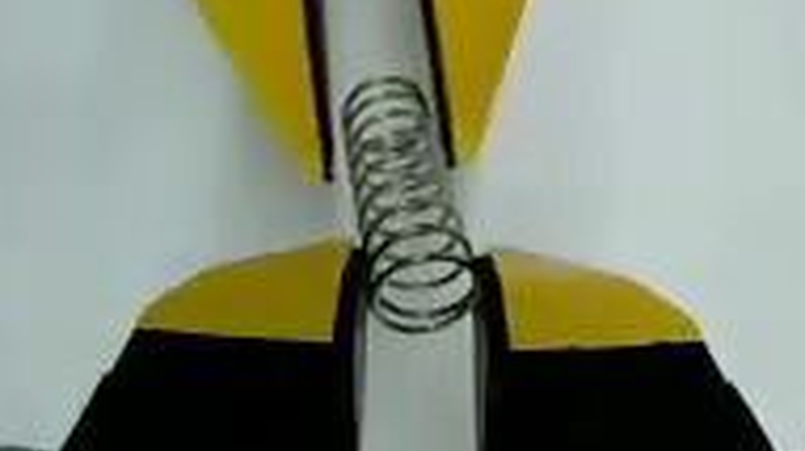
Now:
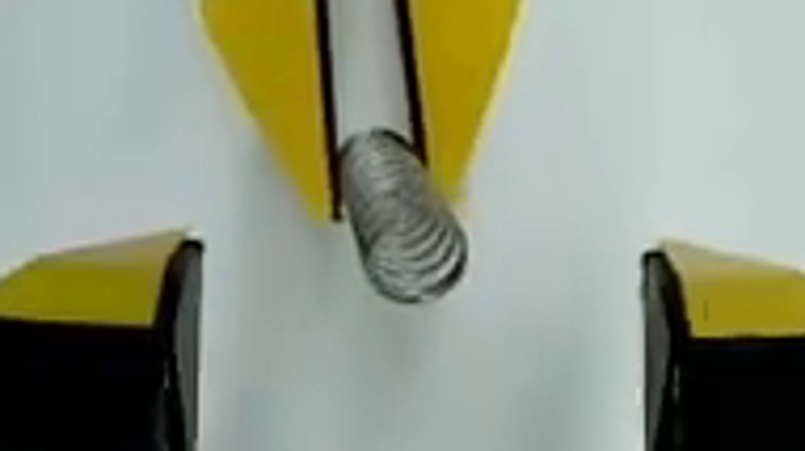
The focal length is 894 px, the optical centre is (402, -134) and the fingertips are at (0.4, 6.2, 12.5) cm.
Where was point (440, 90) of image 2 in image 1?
[458, 33]
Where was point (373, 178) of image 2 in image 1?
[376, 131]
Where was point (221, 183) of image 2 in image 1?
[212, 145]
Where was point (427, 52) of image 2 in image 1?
out of view
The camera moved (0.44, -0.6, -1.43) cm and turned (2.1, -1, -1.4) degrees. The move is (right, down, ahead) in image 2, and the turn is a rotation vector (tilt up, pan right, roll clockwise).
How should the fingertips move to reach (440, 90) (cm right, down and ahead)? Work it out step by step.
Same point in image 1: (458, 33)
Lens distortion: small
With the camera's turn undone = (458, 33) rotated by (-2.1, 1, 1.4) degrees = (470, 69)
Shift in x = 470 - 440 = 30 px
Pixels from centre = 470 - 402 = 68 px
Depth = (focal length * move right - pixels from centre * move ahead) / shift = (894 * 0.44 - 68 * (-1.43)) / 30 = (393.36 - (-97.24)) / 30 = 490.6 / 30 = 16.4 cm
Right of the camera = (x - centre x) * depth / focal length = (440 - 402) * 16.4 / 894 = 0.7 cm
Down from the camera = (y - centre y) * depth / focal length = (90 - (-134)) * 16.4 / 894 = 4.1 cm
From the fingertips = (right, down, depth) - fingertips = (0.7, 4.1, 16.4) - (0.4, 6.2, 12.5) = (0.3, -2.1, 3.9) cm
Is that point where the fingertips would close? no
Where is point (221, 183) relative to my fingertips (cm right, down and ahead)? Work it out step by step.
Same point in image 1: (212, 145)
Lens distortion: too large to triangulate
Estimated depth: about 22.5 cm
Right of the camera: about -4.8 cm
Down from the camera: about 8.5 cm
From the fingertips = (right, down, depth) - fingertips = (-4.8, 8.5, 22.5) - (0.4, 6.2, 12.5) = (-5.2, 2.3, 10.0) cm
Is that point where the fingertips would close? no
